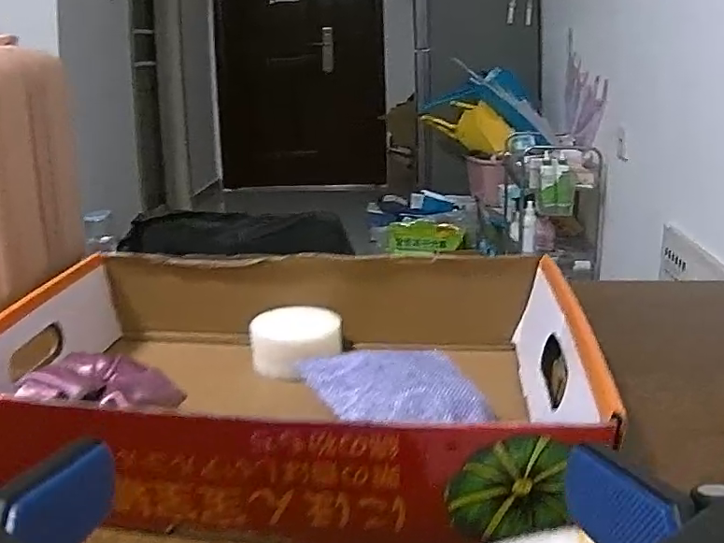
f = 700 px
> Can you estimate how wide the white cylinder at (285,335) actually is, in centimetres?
6.0
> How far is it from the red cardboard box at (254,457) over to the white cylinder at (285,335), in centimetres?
17.7
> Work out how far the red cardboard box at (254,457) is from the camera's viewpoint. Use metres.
0.275
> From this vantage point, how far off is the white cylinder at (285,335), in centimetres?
44.8
